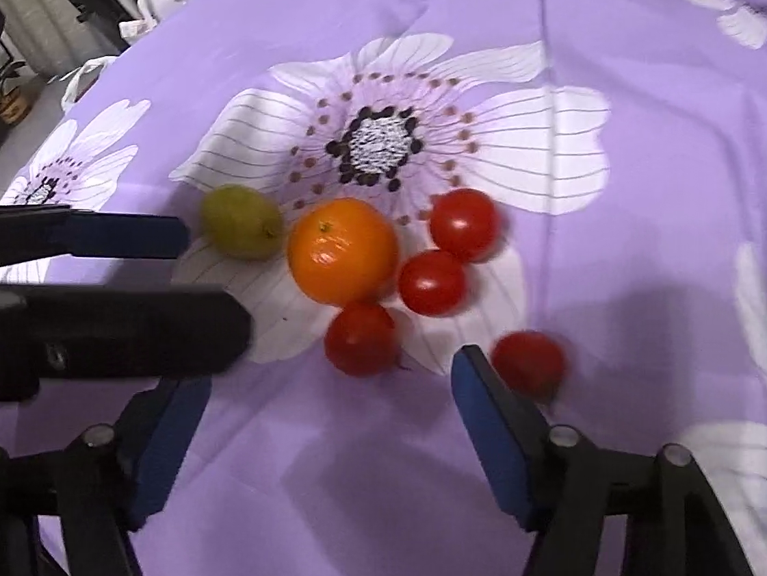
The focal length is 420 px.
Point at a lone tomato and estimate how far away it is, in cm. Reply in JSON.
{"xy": [527, 365], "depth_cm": 12.8}
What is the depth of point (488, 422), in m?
0.087
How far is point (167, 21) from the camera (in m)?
0.484
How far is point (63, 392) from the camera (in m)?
0.164
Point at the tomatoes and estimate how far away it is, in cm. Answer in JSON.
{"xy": [362, 342], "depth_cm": 15.1}
